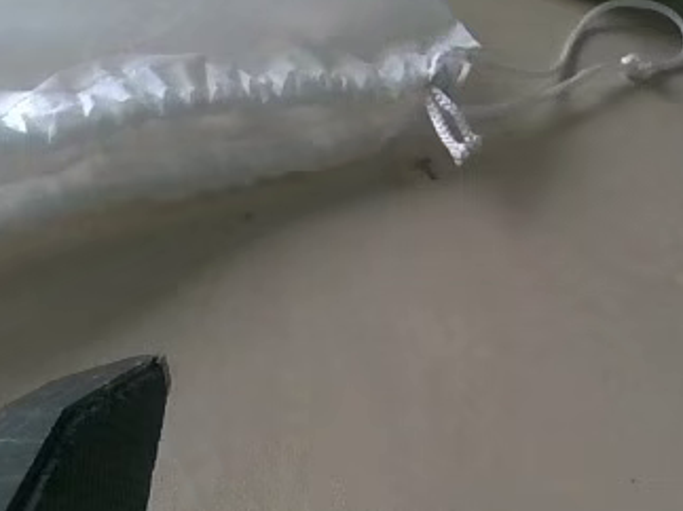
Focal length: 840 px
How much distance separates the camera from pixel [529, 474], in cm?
The depth is 19.1 centimetres.
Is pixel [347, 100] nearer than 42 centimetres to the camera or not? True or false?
true
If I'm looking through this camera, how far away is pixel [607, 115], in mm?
I'd estimate 285 millimetres.
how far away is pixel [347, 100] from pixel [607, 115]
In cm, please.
Around 10.3 centimetres.
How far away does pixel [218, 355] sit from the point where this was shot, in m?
0.197 metres or so.
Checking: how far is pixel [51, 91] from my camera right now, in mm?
Roughly 196 millimetres from the viewpoint.
